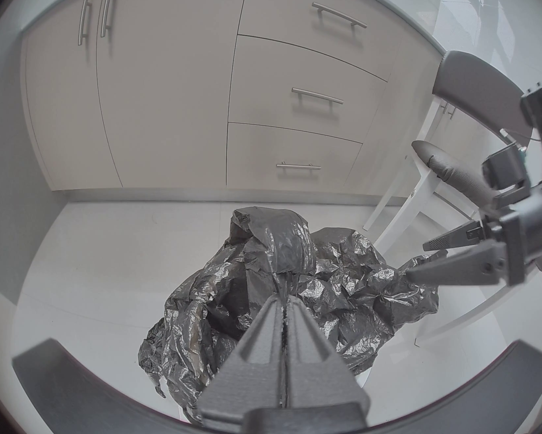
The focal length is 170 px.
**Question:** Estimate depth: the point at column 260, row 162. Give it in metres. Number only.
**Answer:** 0.521

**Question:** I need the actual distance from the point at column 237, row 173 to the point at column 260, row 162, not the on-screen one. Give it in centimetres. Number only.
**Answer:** 8.3

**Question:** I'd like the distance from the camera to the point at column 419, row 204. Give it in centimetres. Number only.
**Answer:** 22.3

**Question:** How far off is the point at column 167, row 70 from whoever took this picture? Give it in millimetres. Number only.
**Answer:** 287

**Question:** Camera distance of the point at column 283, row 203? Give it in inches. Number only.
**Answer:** 29.0

